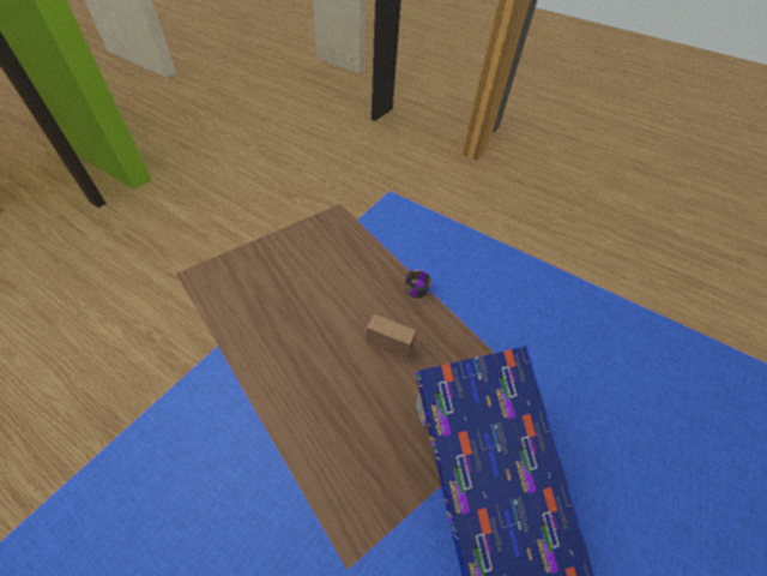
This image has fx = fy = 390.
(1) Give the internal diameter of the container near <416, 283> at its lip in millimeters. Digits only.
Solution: 38
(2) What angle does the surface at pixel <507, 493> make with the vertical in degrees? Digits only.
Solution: 65
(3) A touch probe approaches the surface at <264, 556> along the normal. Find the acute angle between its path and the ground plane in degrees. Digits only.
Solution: 90
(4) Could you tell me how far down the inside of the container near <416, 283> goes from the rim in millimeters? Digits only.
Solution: 20
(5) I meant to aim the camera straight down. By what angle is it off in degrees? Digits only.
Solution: 39
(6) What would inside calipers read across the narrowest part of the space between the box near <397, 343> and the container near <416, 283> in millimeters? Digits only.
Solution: 82
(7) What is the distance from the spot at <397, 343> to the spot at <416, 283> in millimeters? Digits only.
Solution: 139
